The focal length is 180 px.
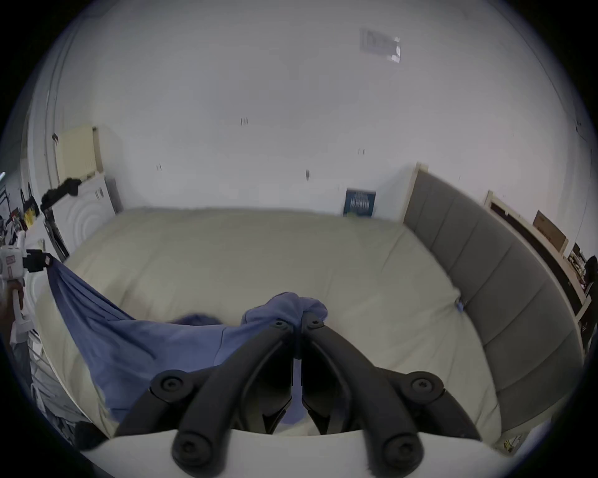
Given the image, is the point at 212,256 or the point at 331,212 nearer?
the point at 212,256

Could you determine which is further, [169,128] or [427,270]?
[169,128]

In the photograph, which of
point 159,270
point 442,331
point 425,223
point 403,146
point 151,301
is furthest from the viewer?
point 403,146

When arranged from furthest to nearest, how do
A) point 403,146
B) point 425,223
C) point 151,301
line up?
point 403,146 → point 425,223 → point 151,301

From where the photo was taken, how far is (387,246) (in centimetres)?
66.8

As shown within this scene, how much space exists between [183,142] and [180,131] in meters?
0.070

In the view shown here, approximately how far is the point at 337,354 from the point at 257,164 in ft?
3.123

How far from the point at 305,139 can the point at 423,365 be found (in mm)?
986

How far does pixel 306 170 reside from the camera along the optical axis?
2.888ft

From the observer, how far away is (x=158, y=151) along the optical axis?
80.0 centimetres

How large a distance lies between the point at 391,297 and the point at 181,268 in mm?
691

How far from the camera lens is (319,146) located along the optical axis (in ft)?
2.651

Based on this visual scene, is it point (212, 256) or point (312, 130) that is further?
point (312, 130)

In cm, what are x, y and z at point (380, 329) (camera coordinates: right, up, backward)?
(20.8, -23.0, -38.4)

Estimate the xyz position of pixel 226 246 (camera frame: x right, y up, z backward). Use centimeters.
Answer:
(-28.1, -2.7, -64.8)

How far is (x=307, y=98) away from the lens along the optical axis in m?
0.670

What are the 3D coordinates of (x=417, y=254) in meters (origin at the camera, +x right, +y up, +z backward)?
(0.479, -0.062, -0.609)

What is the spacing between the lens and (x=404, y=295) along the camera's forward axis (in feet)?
1.508

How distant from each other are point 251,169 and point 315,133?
0.387 meters

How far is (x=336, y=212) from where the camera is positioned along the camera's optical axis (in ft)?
3.294

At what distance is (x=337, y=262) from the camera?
0.596m

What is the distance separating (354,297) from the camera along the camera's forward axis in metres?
0.472

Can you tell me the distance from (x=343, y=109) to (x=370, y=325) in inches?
35.47
